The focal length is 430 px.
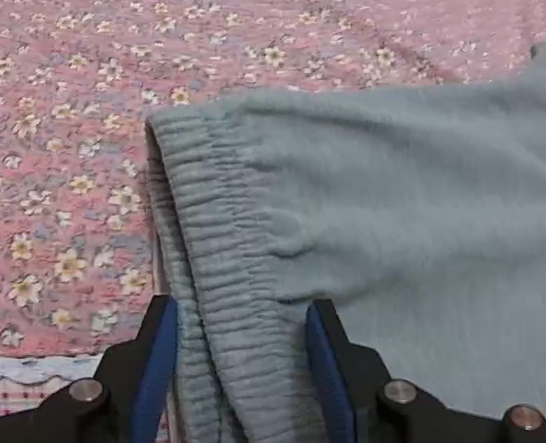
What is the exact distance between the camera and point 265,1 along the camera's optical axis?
25.2 centimetres

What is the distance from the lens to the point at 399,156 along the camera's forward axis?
17.2cm

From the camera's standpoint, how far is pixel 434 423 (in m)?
0.071

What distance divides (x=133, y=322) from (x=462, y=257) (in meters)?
0.125

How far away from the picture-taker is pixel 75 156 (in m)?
0.163

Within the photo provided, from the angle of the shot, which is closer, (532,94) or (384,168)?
(384,168)

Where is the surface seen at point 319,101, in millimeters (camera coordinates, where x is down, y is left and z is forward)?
(-47, -19, 166)

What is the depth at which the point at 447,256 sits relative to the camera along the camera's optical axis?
15.6 centimetres

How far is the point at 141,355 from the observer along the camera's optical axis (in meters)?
0.090

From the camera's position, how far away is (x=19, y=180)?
5.94 inches

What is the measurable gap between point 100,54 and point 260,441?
0.186m

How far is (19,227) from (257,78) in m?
0.133

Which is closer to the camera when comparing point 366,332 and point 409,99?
point 366,332

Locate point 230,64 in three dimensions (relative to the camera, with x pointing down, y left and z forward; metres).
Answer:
(-0.081, 0.021, 0.212)

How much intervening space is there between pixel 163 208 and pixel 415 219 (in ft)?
0.308

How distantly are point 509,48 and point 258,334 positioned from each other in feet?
1.119

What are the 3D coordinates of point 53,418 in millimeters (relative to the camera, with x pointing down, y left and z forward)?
(37, 39, 66)

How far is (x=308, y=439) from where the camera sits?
4.40 inches

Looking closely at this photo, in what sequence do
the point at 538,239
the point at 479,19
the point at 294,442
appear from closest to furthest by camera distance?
the point at 294,442 < the point at 538,239 < the point at 479,19

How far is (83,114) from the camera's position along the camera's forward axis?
17.3cm

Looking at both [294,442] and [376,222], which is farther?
[376,222]

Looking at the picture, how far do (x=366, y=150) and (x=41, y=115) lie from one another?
139 mm

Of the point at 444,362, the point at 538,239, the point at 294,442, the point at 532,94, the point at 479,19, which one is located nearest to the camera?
the point at 294,442
